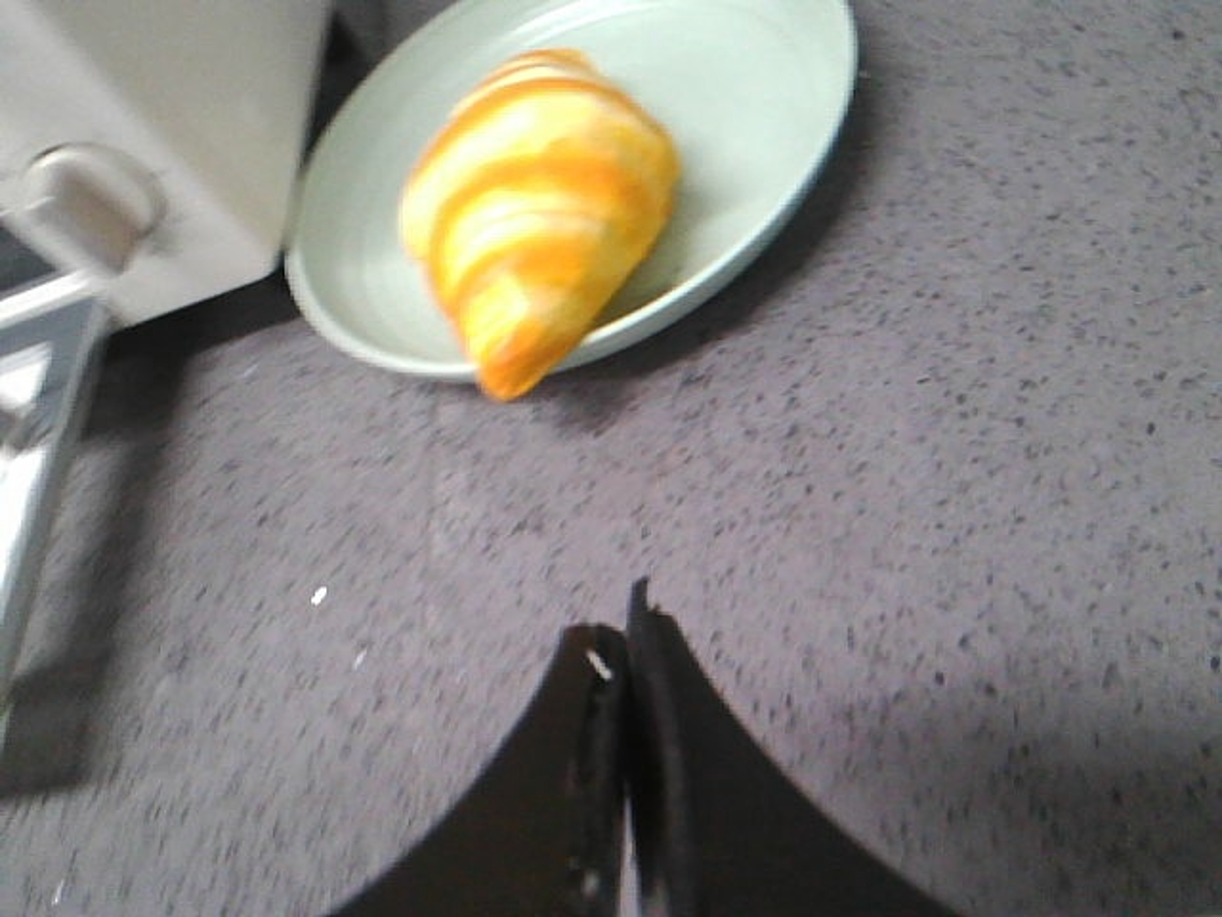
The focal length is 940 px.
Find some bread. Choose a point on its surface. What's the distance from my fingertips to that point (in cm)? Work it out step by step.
Where the fingertips would meet: at (629, 694), depth ≈ 11.7 cm
Bread: at (541, 191), depth ≈ 24.5 cm
Ahead = object depth - fingertip depth = 24.5 - 11.7 = 12.8 cm
Right of the fingertips ≈ -2.0 cm
Down from the fingertips ≈ -9.5 cm
Straight-line distance = √(ahead² + right² + down²) = √(12.8² + (-2.0)² + (-9.5)²) = 16.1 cm
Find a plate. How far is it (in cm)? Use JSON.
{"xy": [745, 77], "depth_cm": 31.7}
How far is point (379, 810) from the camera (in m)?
0.234
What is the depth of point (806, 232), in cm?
28.1
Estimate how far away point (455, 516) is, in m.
0.274
